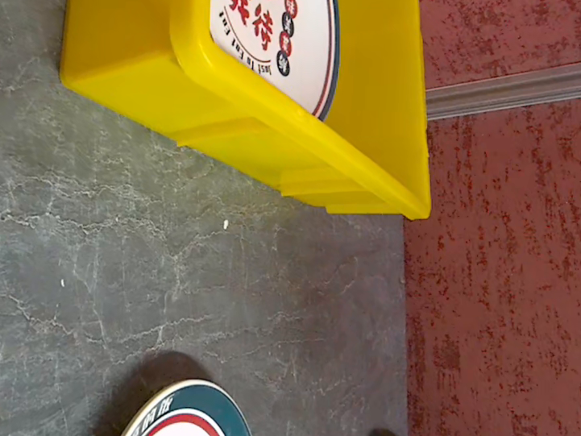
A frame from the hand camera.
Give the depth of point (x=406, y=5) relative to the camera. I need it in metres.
0.563 metres, roughly.
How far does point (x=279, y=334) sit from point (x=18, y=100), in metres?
Estimated: 0.311 metres.
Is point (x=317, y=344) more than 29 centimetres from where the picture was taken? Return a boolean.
True
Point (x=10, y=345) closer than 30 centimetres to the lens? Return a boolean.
True
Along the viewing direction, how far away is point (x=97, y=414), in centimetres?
Somewhere near 28.8 centimetres.
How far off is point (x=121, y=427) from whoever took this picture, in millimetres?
305 millimetres or so.
